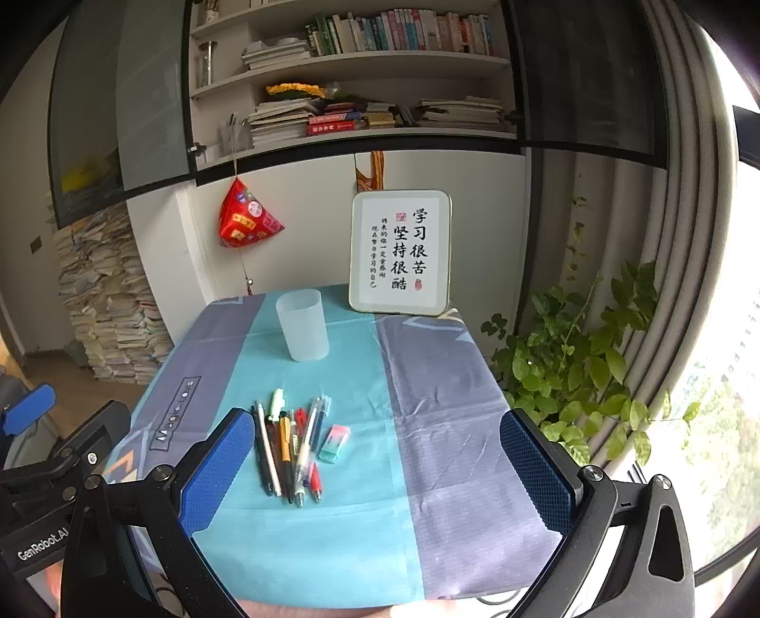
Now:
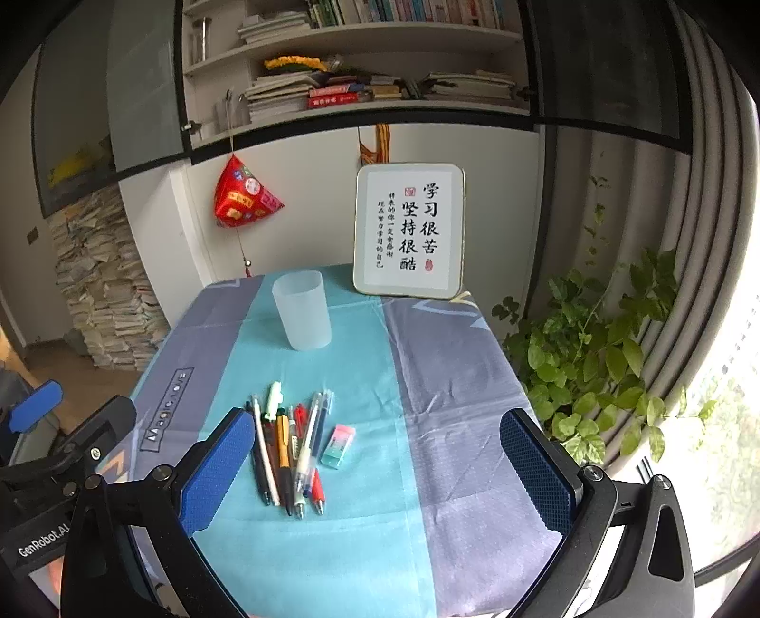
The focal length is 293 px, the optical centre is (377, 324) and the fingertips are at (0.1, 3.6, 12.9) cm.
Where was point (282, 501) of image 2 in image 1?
[284, 491]
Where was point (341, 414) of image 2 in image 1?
[337, 416]
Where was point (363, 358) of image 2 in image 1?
[357, 368]
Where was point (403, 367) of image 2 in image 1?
[394, 375]
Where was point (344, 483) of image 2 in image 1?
[339, 475]
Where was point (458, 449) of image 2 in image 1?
[441, 446]
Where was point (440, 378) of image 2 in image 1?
[427, 385]
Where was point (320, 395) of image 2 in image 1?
[318, 400]
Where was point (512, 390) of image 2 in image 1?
[492, 395]
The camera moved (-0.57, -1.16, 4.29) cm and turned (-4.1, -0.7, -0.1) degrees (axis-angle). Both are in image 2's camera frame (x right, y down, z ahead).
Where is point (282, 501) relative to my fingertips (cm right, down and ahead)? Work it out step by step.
Same point in image 1: (284, 491)
Lens distortion: too large to triangulate
Depth by eye ≈ 23.1 cm
Right of the camera ≈ -9.0 cm
Down from the camera ≈ 16.8 cm
From the fingertips = (right, down, depth) - fingertips = (-9.0, 16.8, 23.1) - (0.1, 3.6, 12.9) = (-9.1, 13.2, 10.2) cm
Would the fingertips close on that exact spot? no
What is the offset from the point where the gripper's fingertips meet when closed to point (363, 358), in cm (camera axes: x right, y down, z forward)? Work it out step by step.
Same point in image 1: (357, 368)
Lens distortion: small
Corrected for the turn = (357, 368) rotated by (4.1, 0.7, 0.1) degrees = (361, 347)
Disparity in y = 347 - 358 = -11 px
Pixels from centre = 347 - 324 = 23 px
Depth = (focal length * move down - pixels from centre * move ahead) / disparity = (293 * (-1.16) - 23 * 4.29) / (-11) = (-339.88 - 98.67) / (-11) = -438.55 / (-11) = 39.9 cm
Right of the camera = (x - centre x) * depth / focal length = (363 - 377) * 39.9 / 293 = -1.9 cm
Down from the camera = (y - centre y) * depth / focal length = (358 - 324) * 39.9 / 293 = 4.6 cm
From the fingertips = (right, down, depth) - fingertips = (-1.9, 4.6, 39.9) - (0.1, 3.6, 12.9) = (-2.0, 1.0, 27.0) cm
Would the fingertips close on that exact spot? no
